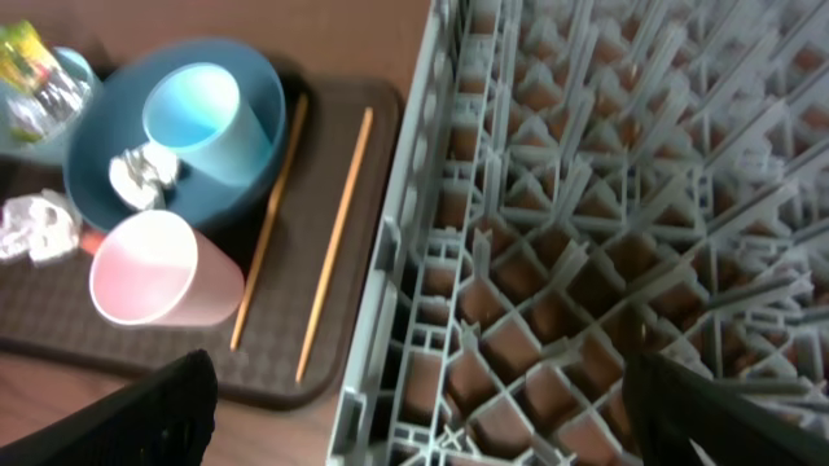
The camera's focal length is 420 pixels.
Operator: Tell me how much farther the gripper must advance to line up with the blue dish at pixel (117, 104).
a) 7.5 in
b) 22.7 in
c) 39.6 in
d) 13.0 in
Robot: d)
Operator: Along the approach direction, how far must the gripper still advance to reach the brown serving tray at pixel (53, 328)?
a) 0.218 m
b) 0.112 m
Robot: a)
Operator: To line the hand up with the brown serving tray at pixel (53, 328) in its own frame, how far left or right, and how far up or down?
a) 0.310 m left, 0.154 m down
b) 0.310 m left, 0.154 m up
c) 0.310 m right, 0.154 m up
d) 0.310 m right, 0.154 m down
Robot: a)
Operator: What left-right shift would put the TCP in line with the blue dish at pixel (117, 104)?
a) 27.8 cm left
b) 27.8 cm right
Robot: a)
